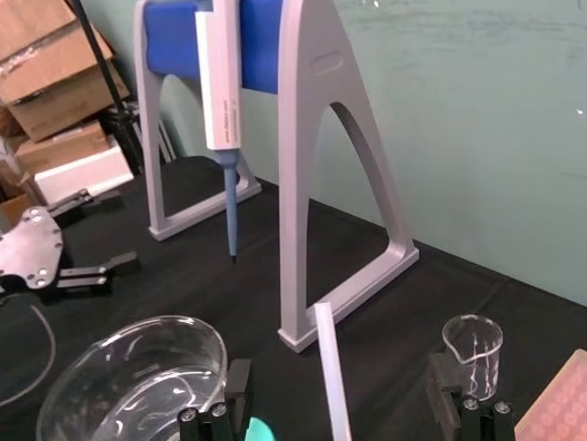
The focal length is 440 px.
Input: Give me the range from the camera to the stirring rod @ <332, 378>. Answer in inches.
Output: 6.5
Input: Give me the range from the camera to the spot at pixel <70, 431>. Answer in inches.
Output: 9.1
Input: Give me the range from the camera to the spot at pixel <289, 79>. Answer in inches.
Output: 11.5
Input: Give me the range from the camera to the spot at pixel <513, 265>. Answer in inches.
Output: 28.4
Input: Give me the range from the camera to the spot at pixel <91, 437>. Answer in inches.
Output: 9.6
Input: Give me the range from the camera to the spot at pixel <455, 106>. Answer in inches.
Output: 25.8
